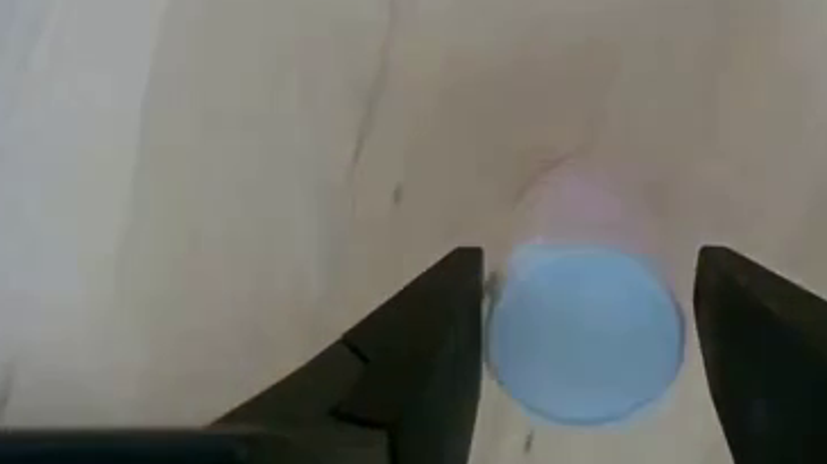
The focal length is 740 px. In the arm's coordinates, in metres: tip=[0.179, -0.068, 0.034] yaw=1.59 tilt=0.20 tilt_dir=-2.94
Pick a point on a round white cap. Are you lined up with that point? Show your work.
Round white cap: pixel (583, 331)
Going straight down, the gripper lands at: (586, 288)
Offset right in the image ≈ -0.002 m
Offset up in the image ≈ 0.000 m
Image right, in the arm's axes = (cos(yaw), sin(yaw)) = (cos(1.59), sin(1.59)) = (-0.019, 1.000)
Image up, in the arm's axes = (-sin(yaw), cos(yaw)) = (-1.000, -0.019)
Move = offset right · image right + offset up · image up = -0.002 · (-0.019, 1.000) + 0.000 · (-1.000, -0.019) = (0.000, -0.002) m
Goal = tip + move = (0.179, -0.068) + (0.000, -0.002) = (0.179, -0.070) m
Distance to move = √(0.000² + (-0.002)²) = 0.002 m
Lined up (within 0.02 m)? 0.002 < 0.02, so yes
